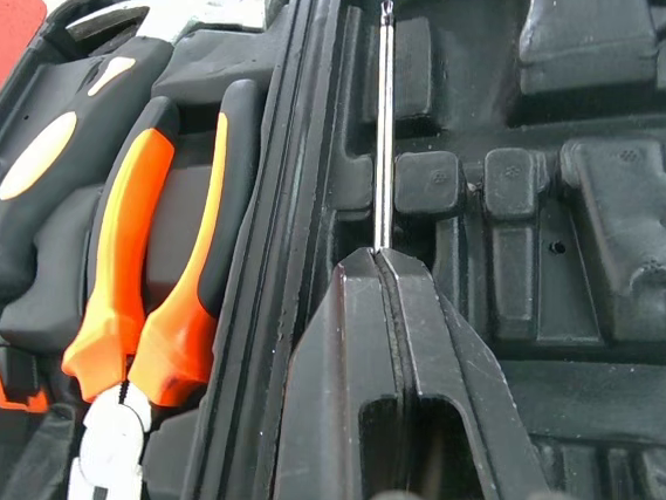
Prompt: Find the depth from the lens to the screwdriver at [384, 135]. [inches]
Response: around 5.1 inches

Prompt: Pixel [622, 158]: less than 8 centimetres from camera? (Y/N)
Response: N

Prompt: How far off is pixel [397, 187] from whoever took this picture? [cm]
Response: around 11.6 centimetres

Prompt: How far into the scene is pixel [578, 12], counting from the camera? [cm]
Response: around 12.4 centimetres

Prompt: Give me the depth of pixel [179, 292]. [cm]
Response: around 12.0 centimetres

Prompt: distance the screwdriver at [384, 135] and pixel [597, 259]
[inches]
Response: around 2.5 inches

